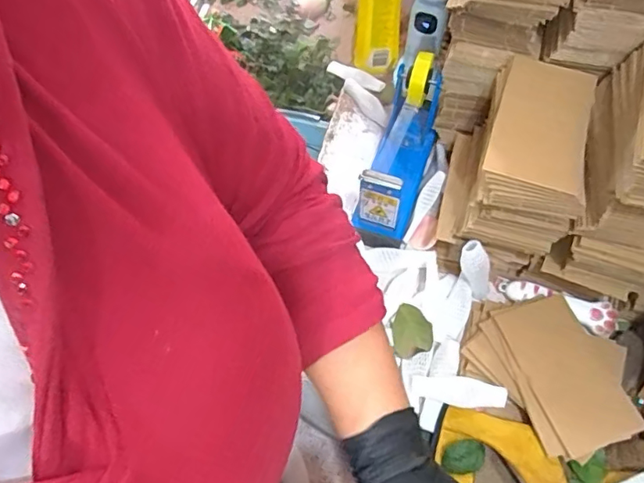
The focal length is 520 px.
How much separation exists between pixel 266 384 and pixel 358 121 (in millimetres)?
520

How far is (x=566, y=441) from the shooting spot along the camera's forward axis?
46.1cm

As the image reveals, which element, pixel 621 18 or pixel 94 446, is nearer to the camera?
pixel 94 446

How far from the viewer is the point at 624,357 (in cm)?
50.8

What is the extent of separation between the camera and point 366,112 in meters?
0.699

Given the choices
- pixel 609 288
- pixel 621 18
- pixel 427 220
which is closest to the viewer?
pixel 621 18

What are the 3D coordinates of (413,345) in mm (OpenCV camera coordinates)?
(91, 104, 514)

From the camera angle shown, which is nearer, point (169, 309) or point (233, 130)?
point (169, 309)

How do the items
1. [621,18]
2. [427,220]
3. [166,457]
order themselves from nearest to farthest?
[166,457] < [621,18] < [427,220]

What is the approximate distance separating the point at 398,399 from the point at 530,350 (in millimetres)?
231

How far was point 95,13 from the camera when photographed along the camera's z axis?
19.0 cm

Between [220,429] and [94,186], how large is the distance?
0.355 feet

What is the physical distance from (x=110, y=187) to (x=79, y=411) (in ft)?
0.249

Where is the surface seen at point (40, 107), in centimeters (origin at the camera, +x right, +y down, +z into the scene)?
(-9.2, -4.4, 16.9)

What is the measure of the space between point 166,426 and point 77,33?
14.5 cm

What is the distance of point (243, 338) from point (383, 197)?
32.5cm

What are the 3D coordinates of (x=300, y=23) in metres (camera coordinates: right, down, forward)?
(-0.094, -0.951, 2.246)

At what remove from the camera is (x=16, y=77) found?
0.539 feet

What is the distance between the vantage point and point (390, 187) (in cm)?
50.2

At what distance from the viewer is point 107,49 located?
19.4 centimetres

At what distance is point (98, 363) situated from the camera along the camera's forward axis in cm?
17.3

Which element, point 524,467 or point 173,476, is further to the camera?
point 524,467

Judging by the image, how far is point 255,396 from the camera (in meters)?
0.233
